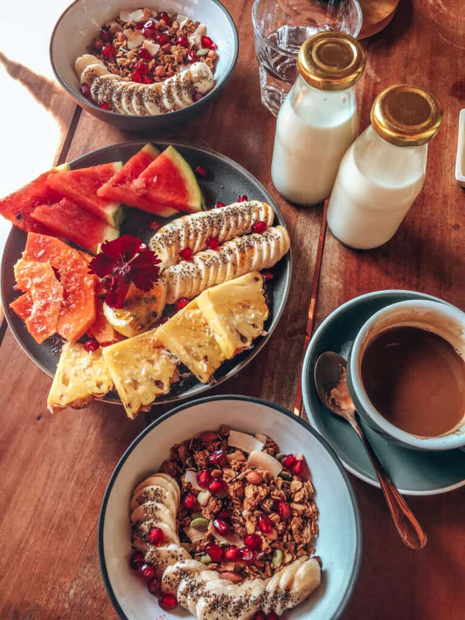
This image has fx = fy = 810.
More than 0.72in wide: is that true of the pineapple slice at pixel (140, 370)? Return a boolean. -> true
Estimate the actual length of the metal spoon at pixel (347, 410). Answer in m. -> about 0.141m
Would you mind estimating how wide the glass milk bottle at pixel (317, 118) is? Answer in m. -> about 0.053m
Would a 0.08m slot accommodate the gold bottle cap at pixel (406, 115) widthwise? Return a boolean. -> true
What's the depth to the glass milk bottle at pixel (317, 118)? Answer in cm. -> about 54.1cm
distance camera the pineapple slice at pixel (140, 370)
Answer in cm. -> about 54.5cm
